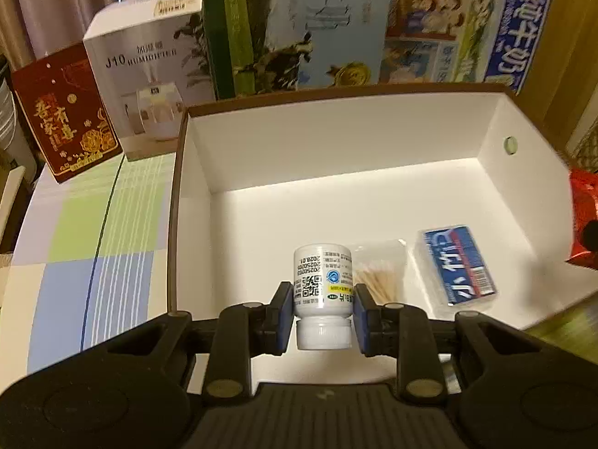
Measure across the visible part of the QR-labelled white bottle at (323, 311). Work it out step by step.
Real size: about 4.4 cm
Edges: (323, 244), (323, 350)
Size in pixels = 350 - 244 = 106 px
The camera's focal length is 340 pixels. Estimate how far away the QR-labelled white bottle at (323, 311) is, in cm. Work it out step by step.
Depth = focal length * real size / size in pixels = 340 * 4.4 / 106 = 14.1 cm
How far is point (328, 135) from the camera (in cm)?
33.7
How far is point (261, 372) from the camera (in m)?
0.251
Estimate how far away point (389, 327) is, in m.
0.100
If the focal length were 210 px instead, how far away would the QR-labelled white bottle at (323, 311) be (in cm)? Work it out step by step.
Depth = focal length * real size / size in pixels = 210 * 4.4 / 106 = 8.7 cm
